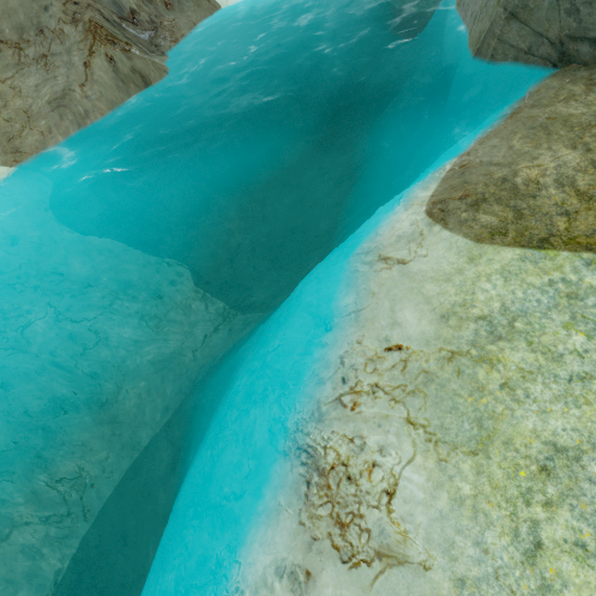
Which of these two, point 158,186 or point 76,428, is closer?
point 76,428

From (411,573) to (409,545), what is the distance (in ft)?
0.77

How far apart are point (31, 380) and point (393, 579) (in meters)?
10.9

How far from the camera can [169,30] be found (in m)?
15.0

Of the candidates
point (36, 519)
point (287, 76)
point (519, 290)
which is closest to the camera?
point (519, 290)

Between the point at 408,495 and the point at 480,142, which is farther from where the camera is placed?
the point at 480,142

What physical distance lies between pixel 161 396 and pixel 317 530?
27.7 ft

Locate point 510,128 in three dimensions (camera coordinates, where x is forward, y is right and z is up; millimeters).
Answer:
(6846, 4103, 3267)

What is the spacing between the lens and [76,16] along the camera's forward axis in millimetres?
12776

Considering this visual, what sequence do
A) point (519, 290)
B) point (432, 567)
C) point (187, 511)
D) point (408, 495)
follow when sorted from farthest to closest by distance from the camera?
point (187, 511) > point (519, 290) > point (408, 495) > point (432, 567)

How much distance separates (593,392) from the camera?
4233 mm

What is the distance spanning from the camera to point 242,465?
584 centimetres

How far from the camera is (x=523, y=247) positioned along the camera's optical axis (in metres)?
5.42

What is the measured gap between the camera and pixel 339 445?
5045 mm

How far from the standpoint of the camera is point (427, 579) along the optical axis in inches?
156

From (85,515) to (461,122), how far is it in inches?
606

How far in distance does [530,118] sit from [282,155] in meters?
10.5

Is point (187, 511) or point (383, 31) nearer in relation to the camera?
point (187, 511)

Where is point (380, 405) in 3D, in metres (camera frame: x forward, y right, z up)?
(5.05, 1.10, -1.38)

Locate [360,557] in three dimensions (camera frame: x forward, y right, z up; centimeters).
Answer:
(429, 69, -272)

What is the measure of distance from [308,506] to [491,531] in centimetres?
201

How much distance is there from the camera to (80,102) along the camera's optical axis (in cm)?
1266

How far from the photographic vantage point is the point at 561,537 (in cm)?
374
